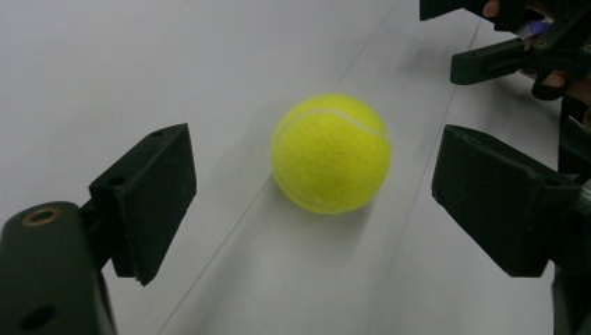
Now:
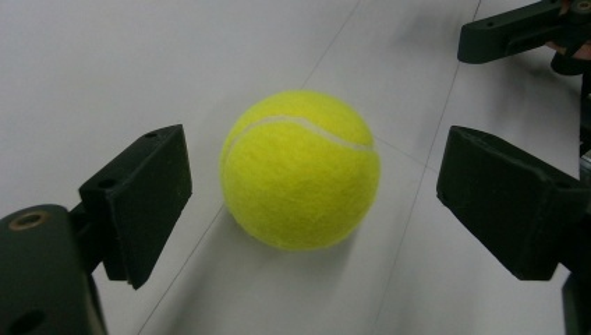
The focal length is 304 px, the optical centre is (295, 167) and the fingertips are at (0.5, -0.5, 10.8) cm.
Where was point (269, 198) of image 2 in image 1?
[313, 164]
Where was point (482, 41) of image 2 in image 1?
[468, 67]
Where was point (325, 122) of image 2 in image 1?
[353, 113]
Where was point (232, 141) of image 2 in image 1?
[283, 127]
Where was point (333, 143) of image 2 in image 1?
[359, 127]
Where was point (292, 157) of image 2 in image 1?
[330, 135]
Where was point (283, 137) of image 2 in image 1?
[324, 122]
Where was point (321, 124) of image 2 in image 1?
[350, 114]
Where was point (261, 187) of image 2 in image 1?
[307, 156]
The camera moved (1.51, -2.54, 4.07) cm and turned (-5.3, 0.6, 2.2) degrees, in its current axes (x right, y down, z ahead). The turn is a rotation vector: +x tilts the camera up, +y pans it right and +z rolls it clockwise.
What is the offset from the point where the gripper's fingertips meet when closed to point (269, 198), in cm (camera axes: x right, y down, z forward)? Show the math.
In image 1: (313, 164)
Lens distortion: small
Without the rotation = (313, 164) rotated by (5.3, -0.6, -2.2) degrees = (309, 135)
Disparity in y = 135 - 198 = -63 px
Pixels from centre = 135 - 167 = -32 px
Depth = (focal length * move down - pixels from centre * move ahead) / disparity = (304 * (-2.54) - (-32) * 4.07) / (-63) = (-772.16 - (-130.24)) / (-63) = -641.92 / (-63) = 10.2 cm
Right of the camera = (x - centre x) * depth / focal length = (269 - 295) * 10.2 / 304 = -0.9 cm
Down from the camera = (y - centre y) * depth / focal length = (198 - 167) * 10.2 / 304 = 1.0 cm
Offset = (right, down, depth) - fingertips = (-0.9, 1.0, 10.2) - (0.5, -0.5, 10.8) = (-1.4, 1.5, -0.6) cm
Is that point where the fingertips would close? maybe
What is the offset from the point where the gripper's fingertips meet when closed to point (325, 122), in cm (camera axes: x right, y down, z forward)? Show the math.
In image 1: (353, 113)
Lens distortion: small
Without the rotation = (353, 113) rotated by (5.3, -0.6, -2.2) degrees = (348, 81)
Disparity in y = 81 - 122 = -41 px
Pixels from centre = 81 - 167 = -86 px
Depth = (focal length * move down - pixels from centre * move ahead) / disparity = (304 * (-2.54) - (-86) * 4.07) / (-41) = (-772.16 - (-350.02)) / (-41) = -422.14 / (-41) = 10.3 cm
Right of the camera = (x - centre x) * depth / focal length = (325 - 295) * 10.3 / 304 = 1.0 cm
Down from the camera = (y - centre y) * depth / focal length = (122 - 167) * 10.3 / 304 = -1.5 cm
Offset = (right, down, depth) - fingertips = (1.0, -1.5, 10.3) - (0.5, -0.5, 10.8) = (0.5, -1.0, -0.5) cm
Is that point where the fingertips would close? maybe
